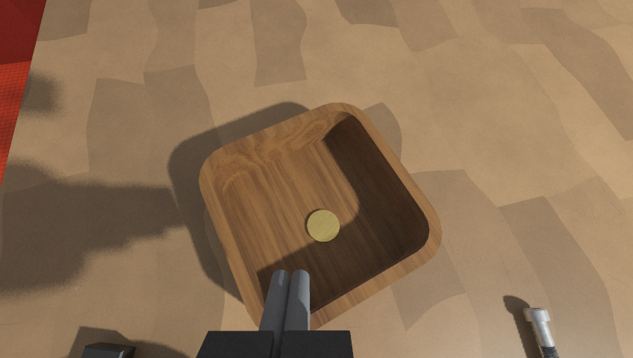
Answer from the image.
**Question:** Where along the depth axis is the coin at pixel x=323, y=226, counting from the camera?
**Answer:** Roughly 18.7 cm.

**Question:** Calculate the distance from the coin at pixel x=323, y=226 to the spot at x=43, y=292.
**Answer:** Just about 18.2 cm.

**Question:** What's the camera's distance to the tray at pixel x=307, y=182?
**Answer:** 20.2 cm.

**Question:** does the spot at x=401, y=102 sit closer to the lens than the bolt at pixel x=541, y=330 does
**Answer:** No.

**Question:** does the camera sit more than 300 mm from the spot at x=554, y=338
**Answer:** No.

